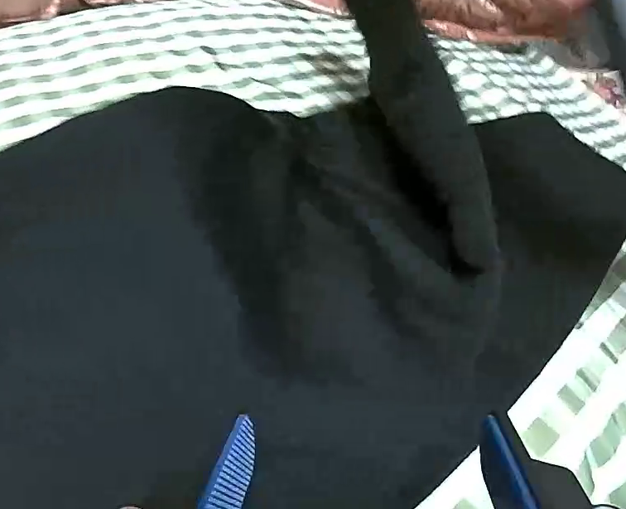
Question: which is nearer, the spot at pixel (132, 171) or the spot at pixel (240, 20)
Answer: the spot at pixel (132, 171)

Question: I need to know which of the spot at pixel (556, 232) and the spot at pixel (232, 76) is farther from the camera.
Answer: the spot at pixel (232, 76)

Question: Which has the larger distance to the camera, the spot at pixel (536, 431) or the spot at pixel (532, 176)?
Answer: the spot at pixel (532, 176)

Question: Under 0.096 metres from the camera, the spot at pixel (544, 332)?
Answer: no

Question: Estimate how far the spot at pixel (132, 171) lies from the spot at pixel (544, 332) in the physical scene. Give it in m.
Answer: 0.216 metres

